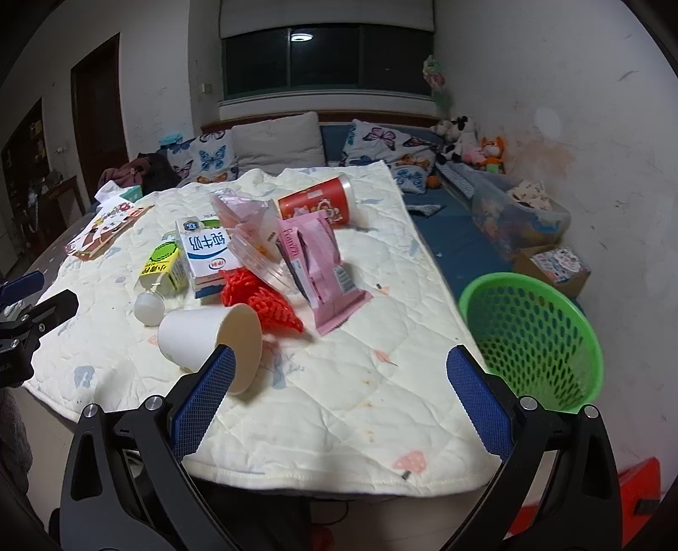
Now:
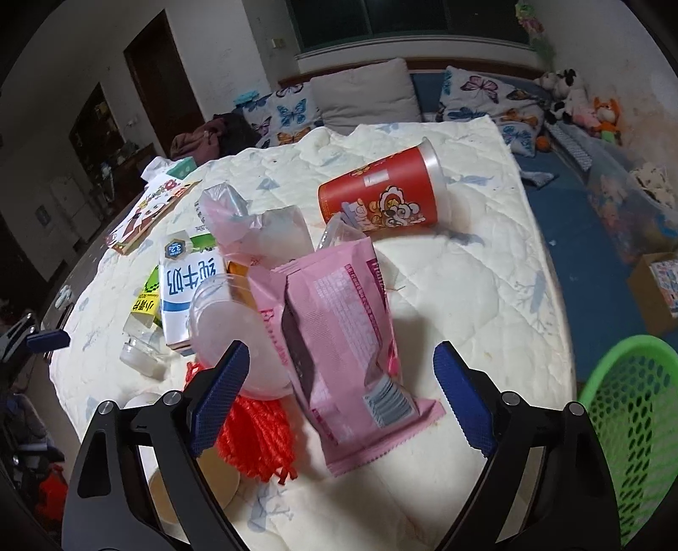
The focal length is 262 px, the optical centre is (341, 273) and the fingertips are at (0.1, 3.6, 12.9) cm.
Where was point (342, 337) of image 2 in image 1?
[321, 243]
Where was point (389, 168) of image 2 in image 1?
[322, 189]
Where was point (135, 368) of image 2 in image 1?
[142, 319]
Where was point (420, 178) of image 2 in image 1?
[340, 195]
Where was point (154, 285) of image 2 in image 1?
[163, 256]
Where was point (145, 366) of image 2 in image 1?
[158, 312]
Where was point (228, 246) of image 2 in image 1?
[244, 217]
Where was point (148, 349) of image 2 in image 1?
[161, 298]
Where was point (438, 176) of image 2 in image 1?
[350, 193]
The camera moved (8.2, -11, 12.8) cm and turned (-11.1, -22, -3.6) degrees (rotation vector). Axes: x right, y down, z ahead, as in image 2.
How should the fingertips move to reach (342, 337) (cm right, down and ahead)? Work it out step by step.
In image 1: (321, 243)
Lens distortion: small
With the camera's turn undone = (321, 243) rotated by (11.1, 22, 3.6) degrees = (430, 188)
Disparity in y = 188 - 337 = -149 px
Pixels from centre = 188 - 273 = -85 px
Depth = (focal length * move down - pixels from centre * move ahead) / disparity = (262 * (-11) - (-85) * 12.8) / (-149) = (-2882 - (-1088)) / (-149) = -1794 / (-149) = 12.0 cm
Right of the camera = (x - centre x) * depth / focal length = (342 - 341) * 12.0 / 262 = 0.0 cm
Down from the camera = (y - centre y) * depth / focal length = (337 - 273) * 12.0 / 262 = 2.9 cm
Offset = (right, down, depth) - fingertips = (0.0, 2.9, 12.0) - (0.1, 3.6, 12.9) = (-0.1, -0.7, -0.9) cm
Between the fingers? yes
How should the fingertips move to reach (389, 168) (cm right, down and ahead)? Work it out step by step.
In image 1: (322, 189)
Lens distortion: too large to triangulate
Estimated depth: about 21.6 cm
Right of the camera: about 4.2 cm
Down from the camera: about -9.3 cm
Offset = (right, down, depth) - fingertips = (4.2, -9.3, 21.6) - (0.1, 3.6, 12.9) = (4.1, -12.9, 8.7) cm
Between the fingers? no
